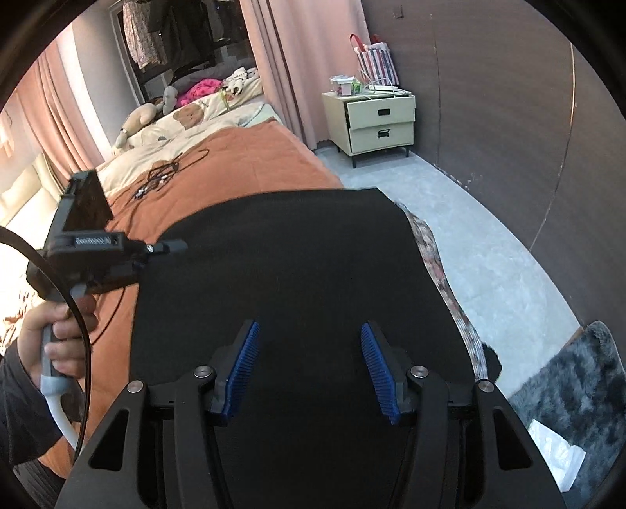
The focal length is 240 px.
<question>how far away is pixel (477, 281) from the camera in this shot</question>
<answer>~72.8 centimeters.</answer>
<question>What is the distance between the camera and pixel (477, 269)?</question>
<answer>~75.7 centimeters.</answer>
<question>Report the depth value at pixel (424, 443).</question>
<answer>~4.8 centimeters.</answer>
<question>which one is more distant pixel (472, 278) or pixel (509, 369)</question>
<answer>Pixel (472, 278).</answer>
<question>Tell me the distance between the camera and pixel (481, 226).</question>
<answer>~87.9 centimeters.</answer>
<question>Tell me the distance from the viewpoint to pixel (472, 271).</question>
<answer>~75.7 centimeters.</answer>
